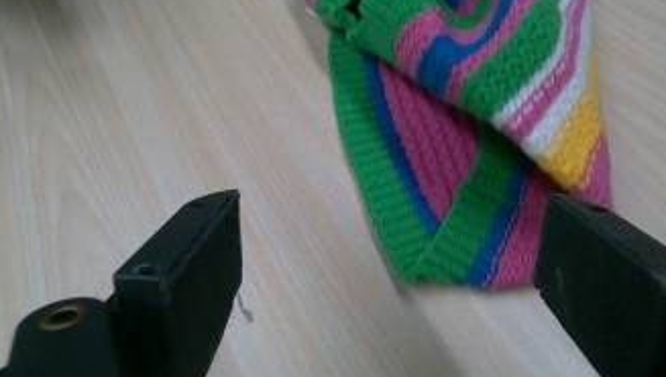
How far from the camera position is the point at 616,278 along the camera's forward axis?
0.07 m

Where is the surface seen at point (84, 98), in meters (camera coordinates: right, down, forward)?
(-0.128, -0.046, 0.230)

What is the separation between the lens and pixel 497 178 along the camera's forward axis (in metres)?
0.17

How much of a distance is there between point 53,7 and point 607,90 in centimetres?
30.7

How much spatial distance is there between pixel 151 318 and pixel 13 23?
0.29m

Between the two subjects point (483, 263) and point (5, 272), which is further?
point (5, 272)

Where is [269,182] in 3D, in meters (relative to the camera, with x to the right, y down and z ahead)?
(-0.027, -0.003, 0.190)

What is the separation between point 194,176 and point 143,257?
5.24 inches

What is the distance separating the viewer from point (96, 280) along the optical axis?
18.1cm

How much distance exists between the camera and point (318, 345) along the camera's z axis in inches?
6.15

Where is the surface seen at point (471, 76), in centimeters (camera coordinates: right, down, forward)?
(5.0, -4.0, 15.8)

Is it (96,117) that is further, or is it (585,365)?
(96,117)

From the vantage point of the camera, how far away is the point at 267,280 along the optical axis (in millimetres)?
170

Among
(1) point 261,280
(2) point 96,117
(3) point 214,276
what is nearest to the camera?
(3) point 214,276

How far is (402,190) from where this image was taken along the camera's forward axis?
0.576 ft

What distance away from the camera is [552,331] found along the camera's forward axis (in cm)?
14.7

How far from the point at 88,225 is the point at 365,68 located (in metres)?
0.14

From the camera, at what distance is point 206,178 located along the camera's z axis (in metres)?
0.20

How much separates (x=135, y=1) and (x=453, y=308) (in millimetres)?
244

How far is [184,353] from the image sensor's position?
0.224 ft

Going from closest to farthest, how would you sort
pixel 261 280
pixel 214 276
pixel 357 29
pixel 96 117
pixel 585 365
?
pixel 214 276
pixel 585 365
pixel 261 280
pixel 357 29
pixel 96 117

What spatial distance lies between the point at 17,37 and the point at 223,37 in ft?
0.42

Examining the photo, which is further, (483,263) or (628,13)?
(628,13)
